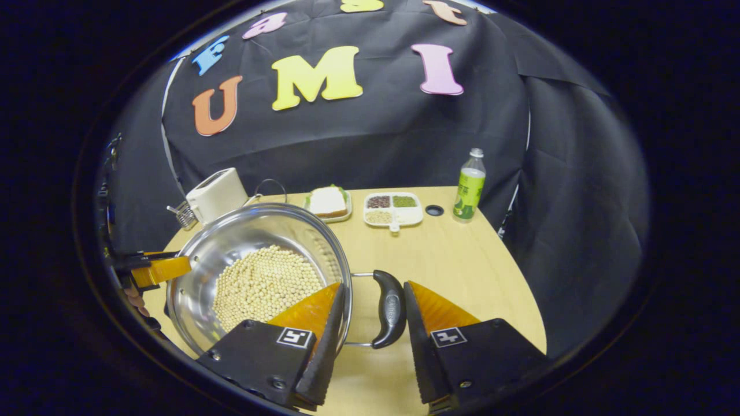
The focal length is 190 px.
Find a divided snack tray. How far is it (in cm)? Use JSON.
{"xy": [407, 215], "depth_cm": 47.7}
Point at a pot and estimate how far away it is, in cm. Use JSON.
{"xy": [261, 226], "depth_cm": 23.5}
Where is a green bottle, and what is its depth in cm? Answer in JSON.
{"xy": [474, 169], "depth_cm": 36.4}
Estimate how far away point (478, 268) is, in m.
0.323
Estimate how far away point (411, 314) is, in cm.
9.6
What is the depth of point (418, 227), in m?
0.451
